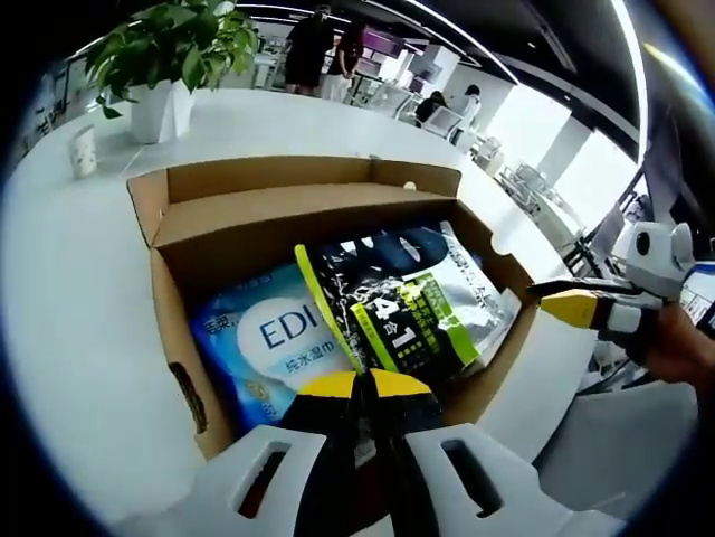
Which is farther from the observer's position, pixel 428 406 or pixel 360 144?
pixel 360 144

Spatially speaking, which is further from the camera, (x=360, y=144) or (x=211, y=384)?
(x=360, y=144)

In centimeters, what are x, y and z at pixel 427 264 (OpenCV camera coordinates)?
(4.9, -0.2, 18.8)

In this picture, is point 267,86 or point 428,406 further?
point 267,86

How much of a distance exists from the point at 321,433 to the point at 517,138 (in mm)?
5933

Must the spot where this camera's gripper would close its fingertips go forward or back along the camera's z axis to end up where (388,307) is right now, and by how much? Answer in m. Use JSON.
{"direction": "forward", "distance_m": 0.032}

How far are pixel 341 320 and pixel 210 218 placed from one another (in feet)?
0.36

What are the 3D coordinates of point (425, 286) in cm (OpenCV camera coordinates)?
(4.4, 1.5, 17.4)

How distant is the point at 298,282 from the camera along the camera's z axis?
0.538ft

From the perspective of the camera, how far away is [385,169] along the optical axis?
33.8 centimetres

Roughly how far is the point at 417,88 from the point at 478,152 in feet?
6.14

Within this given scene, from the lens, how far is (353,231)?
19.3 cm

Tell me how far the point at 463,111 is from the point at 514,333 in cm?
371.5

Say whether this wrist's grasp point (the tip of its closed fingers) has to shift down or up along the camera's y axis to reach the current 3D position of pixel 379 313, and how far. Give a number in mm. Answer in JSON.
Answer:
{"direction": "up", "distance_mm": 20}

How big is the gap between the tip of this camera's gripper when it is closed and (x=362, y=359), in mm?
9

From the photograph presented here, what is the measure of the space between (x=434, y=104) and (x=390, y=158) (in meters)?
2.82

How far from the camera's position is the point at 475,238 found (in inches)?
9.95

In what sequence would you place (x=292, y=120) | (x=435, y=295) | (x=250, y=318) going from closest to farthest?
1. (x=250, y=318)
2. (x=435, y=295)
3. (x=292, y=120)

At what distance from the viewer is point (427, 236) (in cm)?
21.0

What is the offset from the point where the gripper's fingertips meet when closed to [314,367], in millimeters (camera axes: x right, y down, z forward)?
(-29, 10, 8)

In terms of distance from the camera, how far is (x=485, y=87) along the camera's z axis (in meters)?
4.12

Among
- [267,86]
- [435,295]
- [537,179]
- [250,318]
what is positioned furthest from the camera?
[537,179]

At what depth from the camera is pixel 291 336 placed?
140mm

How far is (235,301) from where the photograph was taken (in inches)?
5.63

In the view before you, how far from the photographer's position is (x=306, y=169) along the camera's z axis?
286 mm

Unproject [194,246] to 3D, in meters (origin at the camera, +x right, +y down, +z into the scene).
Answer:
(-0.094, -0.011, 0.105)

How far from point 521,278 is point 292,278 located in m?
0.23
